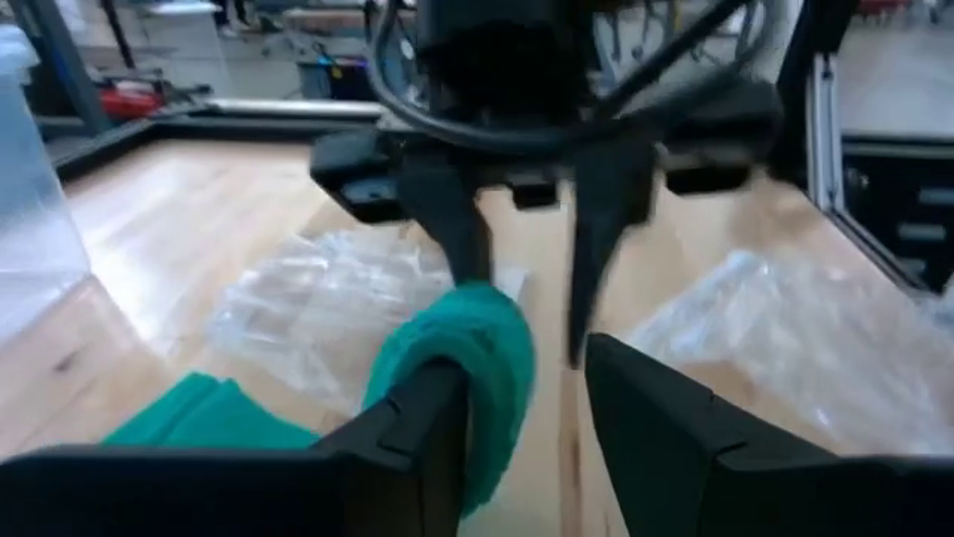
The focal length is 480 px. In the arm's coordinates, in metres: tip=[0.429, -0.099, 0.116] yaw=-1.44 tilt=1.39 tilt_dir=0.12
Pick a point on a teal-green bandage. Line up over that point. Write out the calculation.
Teal-green bandage: at (471, 330)
Spot straight below the gripper: (525, 356)
Error right in the picture ≈ -0.012 m
Error up in the picture ≈ -0.008 m (measured in the arm's xy plane; from this camera angle, the point appears above the landing spot)
Picture right, in the arm's axes = (cos(yaw), sin(yaw)) = (cos(-1.44), sin(-1.44)) = (0.130, -0.991)
Picture up, in the arm's axes = (-sin(yaw), cos(yaw)) = (0.991, 0.130)
Move = error right · picture right + error up · picture up = -0.012 · (0.130, -0.991) + (-0.008) · (0.991, 0.130) = (-0.009, 0.011) m
Goal = tip + move = (0.429, -0.099) + (-0.009, 0.011) = (0.420, -0.088) m
Distance to move = √((-0.009)² + 0.011²) = 0.014 m
Already lined up (within 0.02 m)? 0.014 < 0.02, so yes
